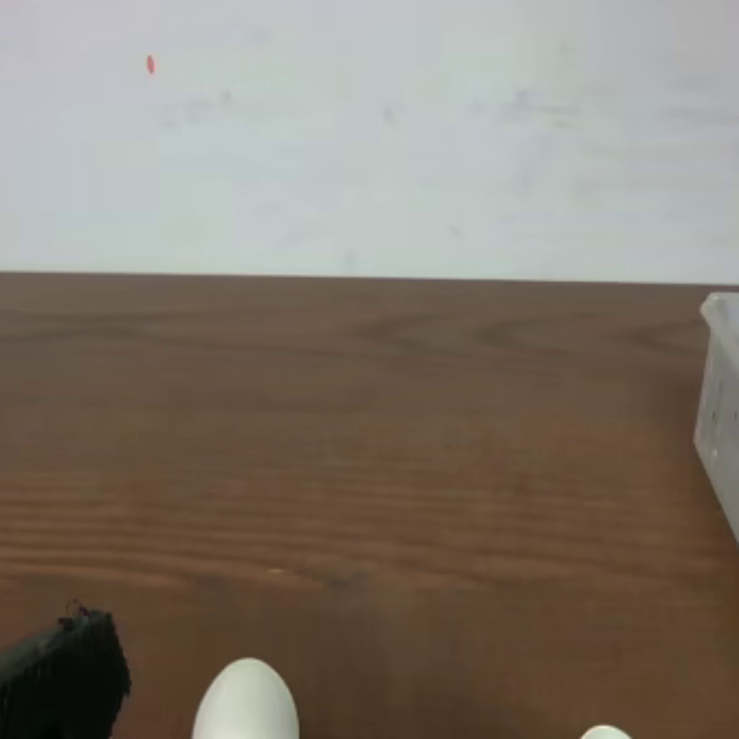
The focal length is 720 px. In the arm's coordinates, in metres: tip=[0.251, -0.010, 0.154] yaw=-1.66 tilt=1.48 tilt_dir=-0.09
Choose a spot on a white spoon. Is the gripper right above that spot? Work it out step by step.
White spoon: at (249, 724)
Spot straight below the gripper: below the image
Gap right in the image ~ -0.065 m
Gap up in the image ~ 0.094 m
Image right, in the arm's axes = (cos(yaw), sin(yaw)) = (cos(-1.66), sin(-1.66)) = (-0.089, -0.996)
Image up, in the arm's axes = (-sin(yaw), cos(yaw)) = (0.996, -0.089)
Move = gap right * image right + gap up * image up = -0.065 * (-0.089, -0.996) + 0.094 * (0.996, -0.089) = (0.099, 0.056) m
Target = tip + move = (0.251, -0.010) + (0.099, 0.056) = (0.350, 0.046) m
Length of the move = sqrt(0.099**2 + 0.056**2) = 0.114 m
Lined up (within 0.02 m)? 0.114 >= 0.02, so no
